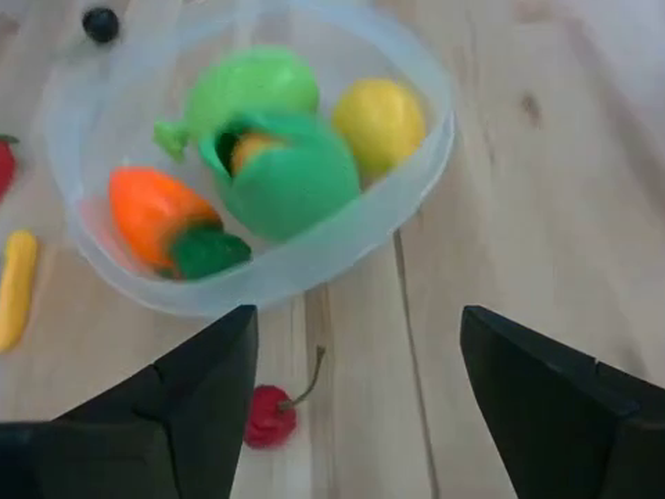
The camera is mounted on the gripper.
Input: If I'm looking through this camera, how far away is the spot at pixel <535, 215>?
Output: Roughly 8.3 in.
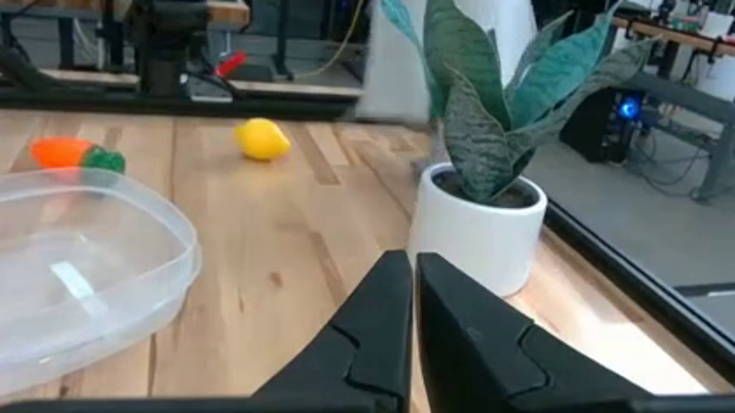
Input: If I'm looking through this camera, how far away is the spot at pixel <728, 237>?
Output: Roughly 101.5 in.
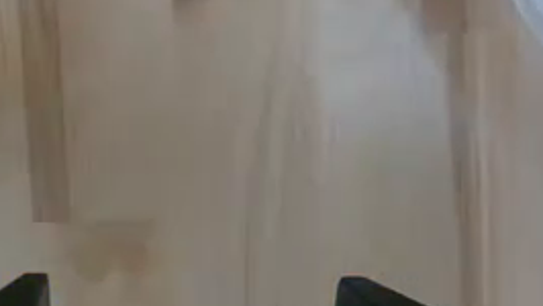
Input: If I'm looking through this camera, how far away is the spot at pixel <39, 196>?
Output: Roughly 8.0 in.
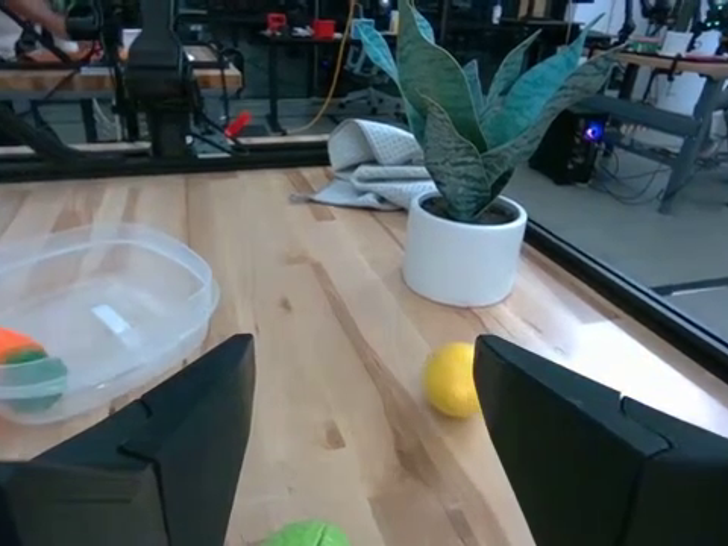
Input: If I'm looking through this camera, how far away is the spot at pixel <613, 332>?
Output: Roughly 16.0 in.
